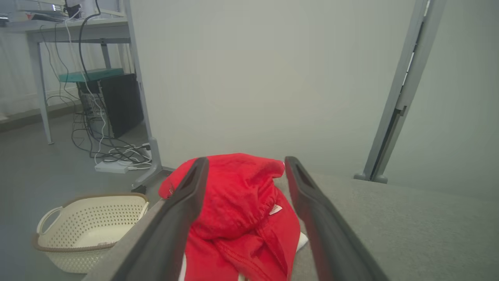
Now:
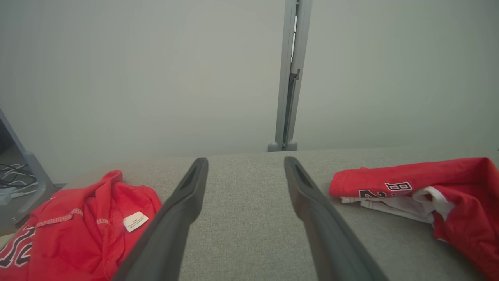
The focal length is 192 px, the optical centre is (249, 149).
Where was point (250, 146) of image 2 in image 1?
[335, 172]
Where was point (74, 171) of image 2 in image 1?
[180, 160]
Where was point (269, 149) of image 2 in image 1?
[355, 178]
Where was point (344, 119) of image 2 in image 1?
[448, 164]
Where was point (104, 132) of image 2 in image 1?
[213, 134]
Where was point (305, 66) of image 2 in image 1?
[413, 103]
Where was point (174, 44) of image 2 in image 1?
[290, 72]
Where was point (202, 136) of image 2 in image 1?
[292, 152]
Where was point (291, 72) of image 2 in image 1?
[396, 108]
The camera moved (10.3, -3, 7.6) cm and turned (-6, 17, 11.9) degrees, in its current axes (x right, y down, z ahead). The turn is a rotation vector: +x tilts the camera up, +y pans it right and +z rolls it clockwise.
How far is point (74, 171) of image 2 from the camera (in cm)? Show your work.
Match in image 1: (180, 160)
Lens distortion: too large to triangulate
Depth ~ 73.6 cm
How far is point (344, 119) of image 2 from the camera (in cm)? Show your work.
Match in image 1: (448, 164)
Lens distortion: too large to triangulate
Depth ~ 70.0 cm
